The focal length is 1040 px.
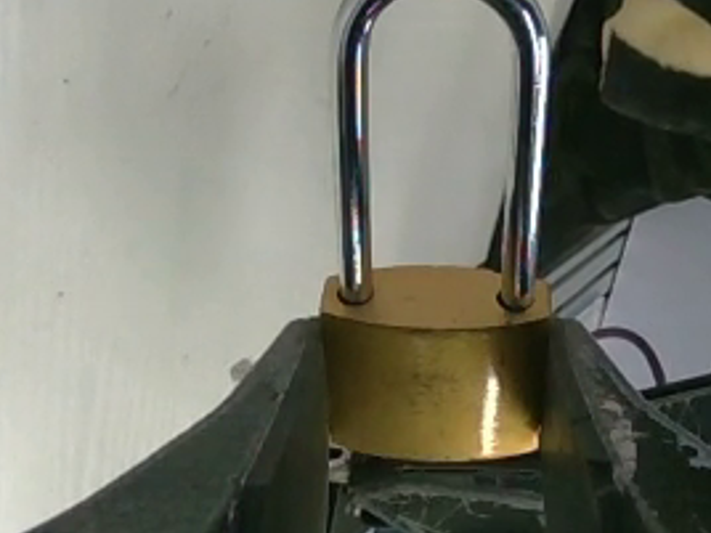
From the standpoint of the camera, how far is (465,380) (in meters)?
0.128

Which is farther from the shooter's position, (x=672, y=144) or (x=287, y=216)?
(x=672, y=144)

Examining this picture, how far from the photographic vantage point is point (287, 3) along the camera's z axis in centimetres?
34.0

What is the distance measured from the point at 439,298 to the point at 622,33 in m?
0.426

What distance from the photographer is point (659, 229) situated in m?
0.812

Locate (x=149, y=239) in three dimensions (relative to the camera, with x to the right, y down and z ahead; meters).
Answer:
(-0.064, -0.009, 0.332)

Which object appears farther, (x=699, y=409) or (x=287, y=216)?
(x=287, y=216)

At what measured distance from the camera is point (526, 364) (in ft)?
0.422

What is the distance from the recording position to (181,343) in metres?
0.369

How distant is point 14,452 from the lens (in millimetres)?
320

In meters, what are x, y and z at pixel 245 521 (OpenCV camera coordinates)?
(-0.008, 0.020, 0.082)

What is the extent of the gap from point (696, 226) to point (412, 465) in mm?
694

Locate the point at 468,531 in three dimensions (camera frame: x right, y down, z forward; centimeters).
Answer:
(2.2, 5.0, 20.0)

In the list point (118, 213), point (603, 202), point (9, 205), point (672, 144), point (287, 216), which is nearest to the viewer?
point (9, 205)

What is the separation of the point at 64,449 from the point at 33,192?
0.096 m

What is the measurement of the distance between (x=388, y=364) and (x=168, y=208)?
217 mm

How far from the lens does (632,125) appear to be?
55.2 centimetres

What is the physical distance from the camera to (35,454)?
329mm

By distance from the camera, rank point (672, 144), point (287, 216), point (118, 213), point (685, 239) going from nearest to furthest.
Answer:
point (118, 213)
point (287, 216)
point (672, 144)
point (685, 239)

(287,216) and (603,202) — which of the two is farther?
(603,202)

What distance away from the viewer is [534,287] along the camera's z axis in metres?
0.132

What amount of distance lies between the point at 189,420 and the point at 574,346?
290 mm

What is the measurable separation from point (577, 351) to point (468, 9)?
352 mm
